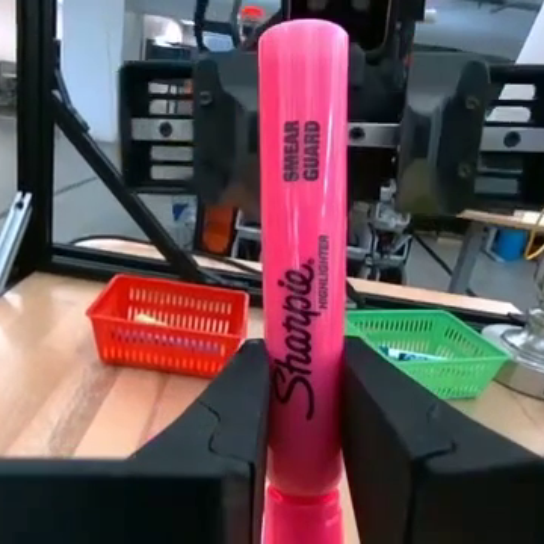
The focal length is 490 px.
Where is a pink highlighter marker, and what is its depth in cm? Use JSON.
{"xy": [302, 47], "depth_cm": 8.9}
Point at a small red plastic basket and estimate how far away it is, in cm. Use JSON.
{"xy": [145, 324], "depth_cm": 45.7}
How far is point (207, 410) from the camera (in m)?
0.071
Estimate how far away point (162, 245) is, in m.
0.638
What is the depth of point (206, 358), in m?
0.469
